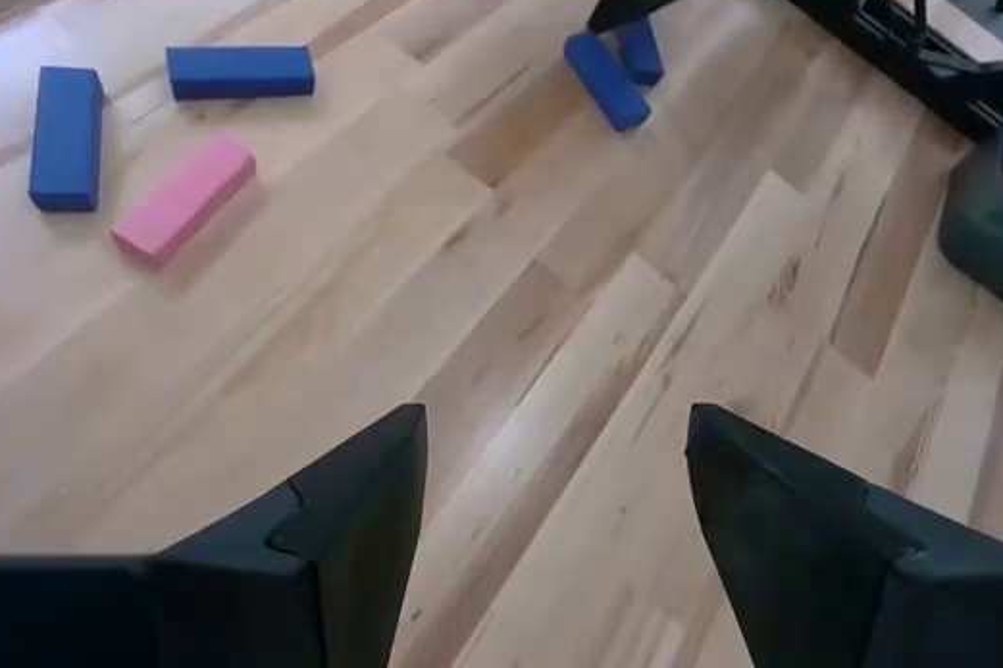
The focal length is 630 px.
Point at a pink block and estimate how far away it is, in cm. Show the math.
Pixel: (166, 218)
Edge pixels: (130, 253), (238, 145)
Apparent span = √((238 - 130)² + (253 - 145)²) = 153 px
Real span ≈ 7.6 cm
Distance from the camera = focal length · real span / apparent span = 630 · 7.6 / 153 = 31.3 cm
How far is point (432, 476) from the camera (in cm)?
29.9
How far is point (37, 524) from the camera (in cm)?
24.6
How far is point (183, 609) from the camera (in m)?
0.037
